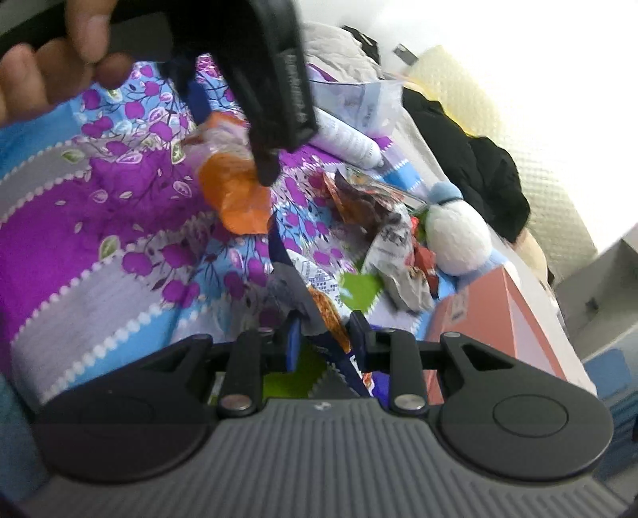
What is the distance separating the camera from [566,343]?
743mm

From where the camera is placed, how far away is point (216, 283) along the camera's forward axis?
17.8 cm

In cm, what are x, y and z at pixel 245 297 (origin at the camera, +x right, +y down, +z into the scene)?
(-5.4, 3.5, 19.7)

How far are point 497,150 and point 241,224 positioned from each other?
3.164ft

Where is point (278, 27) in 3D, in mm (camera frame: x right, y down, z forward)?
(-15, -71, 76)

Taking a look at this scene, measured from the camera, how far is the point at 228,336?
17.2 cm

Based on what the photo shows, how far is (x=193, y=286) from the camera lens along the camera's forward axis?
167 mm

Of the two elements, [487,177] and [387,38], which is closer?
[487,177]

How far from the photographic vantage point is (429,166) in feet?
2.160

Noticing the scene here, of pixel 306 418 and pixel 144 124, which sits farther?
pixel 144 124

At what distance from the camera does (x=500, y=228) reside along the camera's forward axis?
843 millimetres

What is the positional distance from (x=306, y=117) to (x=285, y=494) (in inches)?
4.77

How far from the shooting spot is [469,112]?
1.568 metres

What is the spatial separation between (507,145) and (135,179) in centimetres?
195.8

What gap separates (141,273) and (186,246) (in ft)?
0.135

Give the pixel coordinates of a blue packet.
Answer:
(319, 318)

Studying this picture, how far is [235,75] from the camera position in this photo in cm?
10.2

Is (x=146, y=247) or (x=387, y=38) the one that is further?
(x=387, y=38)
